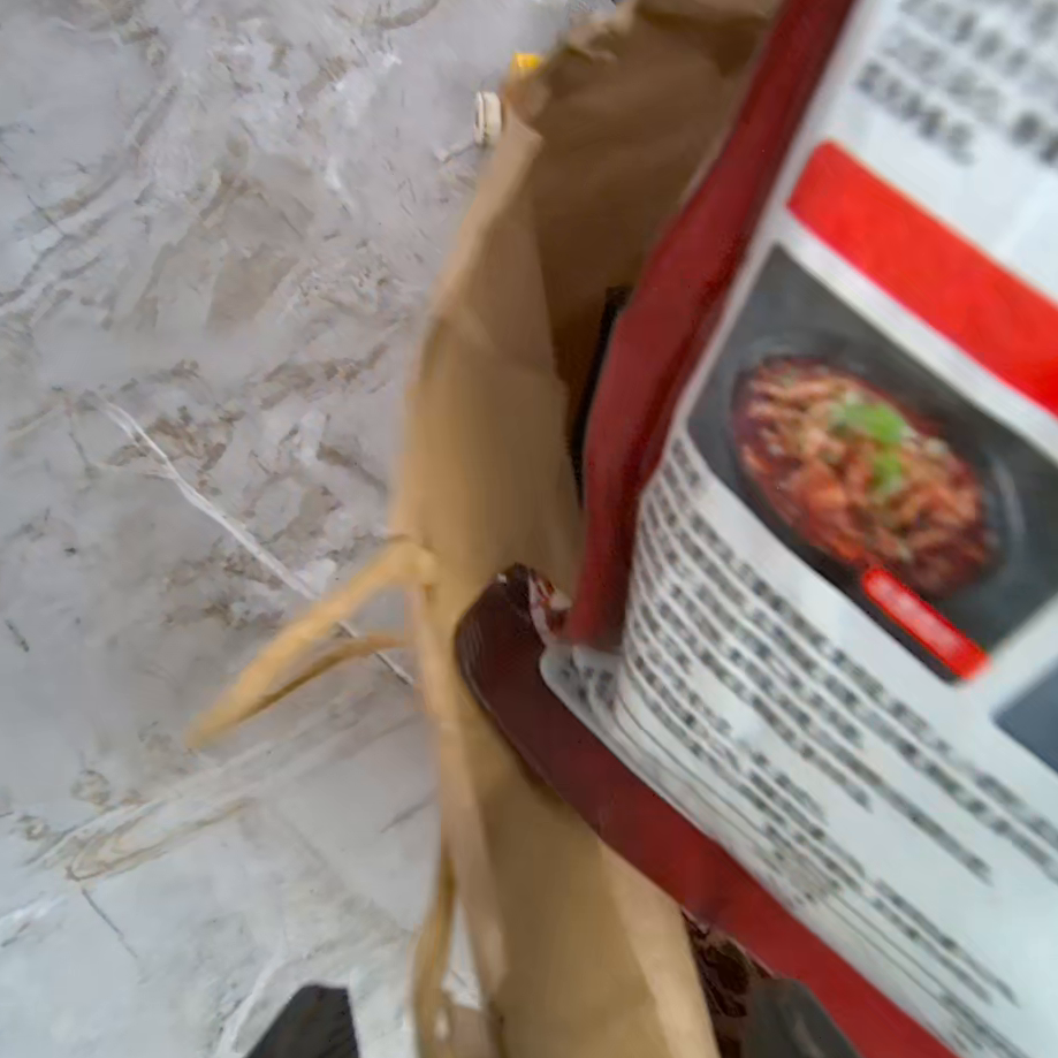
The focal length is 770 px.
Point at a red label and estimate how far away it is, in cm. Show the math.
Pixel: (919, 619)
Endpoints: (864, 573), (978, 669)
Span in pixels = sqrt((978 - 864)**2 + (669 - 573)**2) = 149 px
Physical span ~ 1.5 cm
Distance from the camera = focal length * physical span / span in pixels = 770 * 1.5 / 149 = 7.8 cm
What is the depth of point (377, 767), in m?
0.356
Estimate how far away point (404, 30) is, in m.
0.497
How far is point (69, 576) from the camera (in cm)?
35.4
